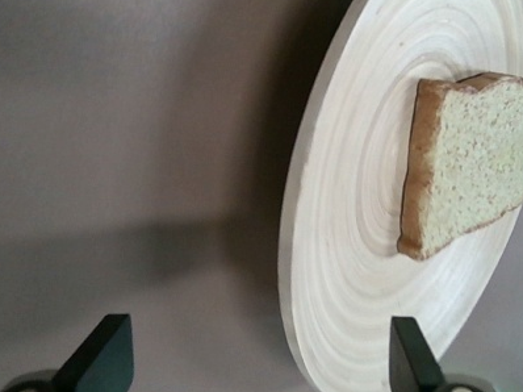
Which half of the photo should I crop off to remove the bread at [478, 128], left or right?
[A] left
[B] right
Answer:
[B] right
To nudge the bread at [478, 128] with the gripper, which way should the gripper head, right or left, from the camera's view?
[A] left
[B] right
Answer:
[B] right
